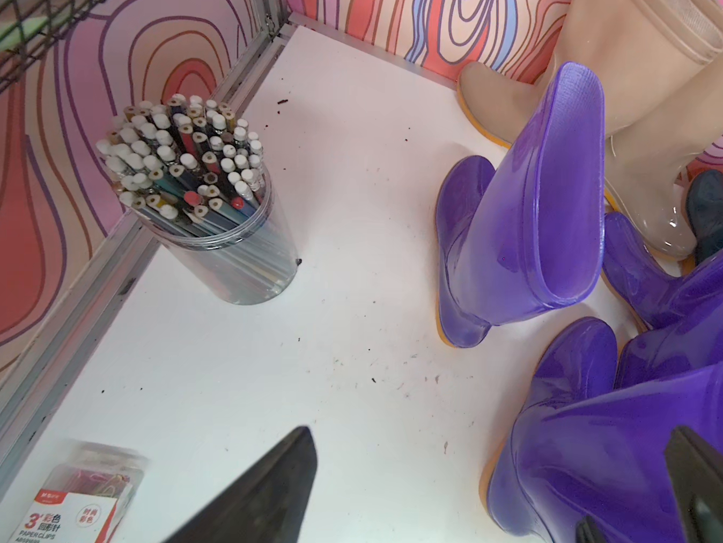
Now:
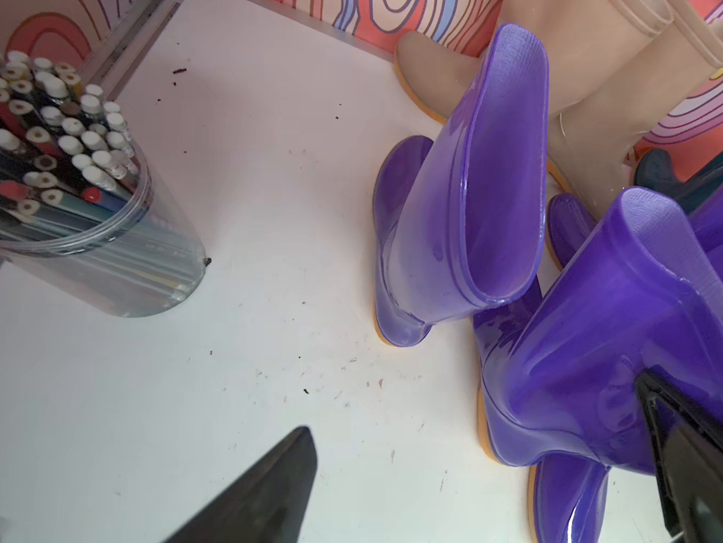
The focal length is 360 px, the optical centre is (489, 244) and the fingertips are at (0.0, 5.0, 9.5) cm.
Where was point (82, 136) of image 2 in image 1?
[235, 158]
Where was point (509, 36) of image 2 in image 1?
[568, 72]
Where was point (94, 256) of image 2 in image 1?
[227, 252]
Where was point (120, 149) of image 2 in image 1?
[257, 168]
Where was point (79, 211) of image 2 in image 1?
[228, 216]
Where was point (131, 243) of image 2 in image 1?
[253, 242]
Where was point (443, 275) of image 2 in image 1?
[514, 278]
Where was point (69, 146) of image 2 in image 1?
[227, 166]
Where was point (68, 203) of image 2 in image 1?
[224, 209]
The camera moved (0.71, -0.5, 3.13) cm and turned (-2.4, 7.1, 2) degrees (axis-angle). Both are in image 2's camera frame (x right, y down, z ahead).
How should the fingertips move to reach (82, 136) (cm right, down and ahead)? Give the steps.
Match in image 1: (235, 158)
Lens distortion: small
With the camera's turn undone = (235, 158) rotated by (2.4, -7.1, -2) degrees = (154, 143)
Disparity in x = 154 - 82 = 72 px
Pixels from centre = 154 - 489 = -335 px
Depth = (focal length · move right - pixels from centre · move ahead) / disparity = (360 · 0.71 - (-335) · 3.13) / 72 = (255.6 - (-1048.55)) / 72 = 1304.15 / 72 = 18.1 cm
Right of the camera ≈ -20.5 cm
Down from the camera ≈ -5.2 cm
Offset = (right, down, depth) - fingertips = (-20.5, -5.2, 18.1) - (0.0, 5.0, 9.5) = (-20.5, -10.2, 8.6) cm
Between the fingers? no
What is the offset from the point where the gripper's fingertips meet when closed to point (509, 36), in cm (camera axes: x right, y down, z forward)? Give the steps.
Match in image 1: (568, 72)
Lens distortion: small
With the camera's turn undone = (568, 72) rotated by (2.4, -7.1, -2) degrees = (517, 55)
Disparity in y = 55 - 36 = 19 px
Pixels from centre = 55 - 244 = -189 px
Depth = (focal length · move down - pixels from centre · move ahead) / disparity = (360 · (-0.5) - (-189) · 3.13) / 19 = (-180 - (-591.57)) / 19 = 411.57 / 19 = 21.7 cm
Right of the camera ≈ 1.2 cm
Down from the camera ≈ -11.8 cm
Offset = (right, down, depth) - fingertips = (1.2, -11.8, 21.7) - (0.0, 5.0, 9.5) = (1.2, -16.8, 12.2) cm
Between the fingers? no
